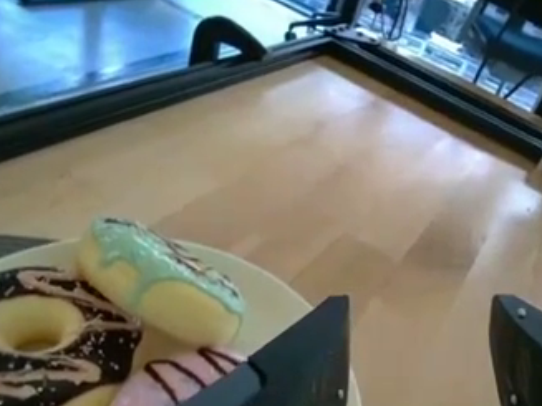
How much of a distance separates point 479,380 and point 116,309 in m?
0.209

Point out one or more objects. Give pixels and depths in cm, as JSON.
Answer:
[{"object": "green-iced donut", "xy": [163, 275], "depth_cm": 22.8}, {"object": "chocolate sprinkled donut", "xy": [24, 342], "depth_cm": 23.9}, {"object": "pink donut", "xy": [163, 390], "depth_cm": 22.1}]

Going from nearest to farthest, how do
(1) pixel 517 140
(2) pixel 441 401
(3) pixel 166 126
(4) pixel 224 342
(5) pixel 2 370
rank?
(5) pixel 2 370 → (4) pixel 224 342 → (2) pixel 441 401 → (3) pixel 166 126 → (1) pixel 517 140

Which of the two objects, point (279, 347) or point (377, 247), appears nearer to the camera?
point (279, 347)

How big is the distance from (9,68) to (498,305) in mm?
2458

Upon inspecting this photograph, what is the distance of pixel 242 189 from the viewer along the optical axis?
16.24 inches

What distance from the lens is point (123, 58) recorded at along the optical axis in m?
2.583

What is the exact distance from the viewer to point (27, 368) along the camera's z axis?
0.220 m

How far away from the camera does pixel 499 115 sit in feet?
2.117

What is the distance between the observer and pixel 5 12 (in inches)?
104.67

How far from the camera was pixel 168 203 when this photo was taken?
1.244ft

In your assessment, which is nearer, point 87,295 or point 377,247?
point 87,295

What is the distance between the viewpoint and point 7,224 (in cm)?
33.1

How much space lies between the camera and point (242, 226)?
377 millimetres

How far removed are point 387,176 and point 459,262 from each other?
0.117 meters

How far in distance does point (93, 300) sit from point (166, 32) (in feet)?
9.448

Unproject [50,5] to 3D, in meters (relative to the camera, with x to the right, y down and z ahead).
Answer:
(-1.025, -0.936, 2.838)

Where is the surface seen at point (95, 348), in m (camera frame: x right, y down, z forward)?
(-0.070, 0.060, 0.233)
